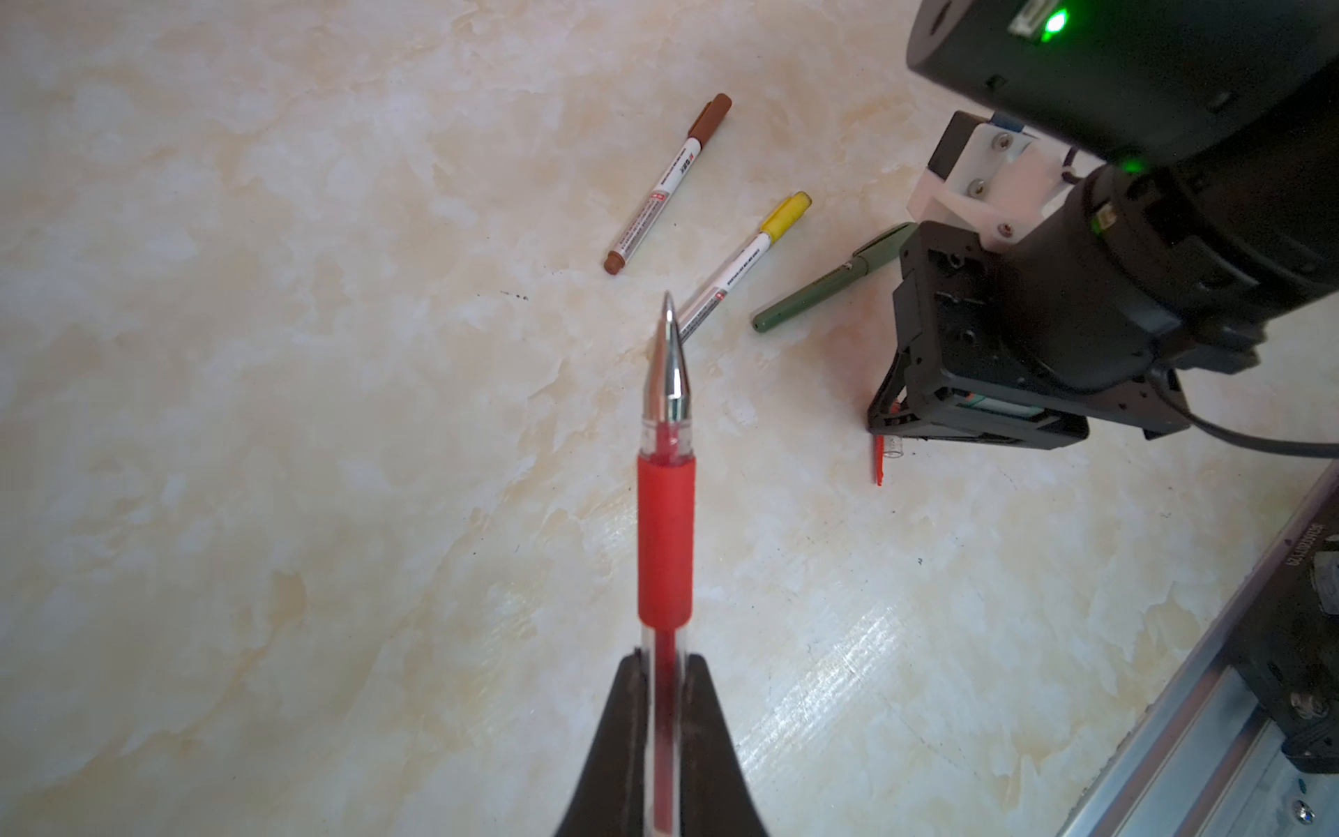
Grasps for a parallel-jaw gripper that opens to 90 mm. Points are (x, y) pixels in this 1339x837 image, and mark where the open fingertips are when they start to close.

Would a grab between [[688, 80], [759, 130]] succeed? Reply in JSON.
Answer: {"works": false, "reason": "off_balance"}

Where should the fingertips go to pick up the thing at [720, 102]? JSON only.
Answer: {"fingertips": [[649, 170], [695, 198]]}

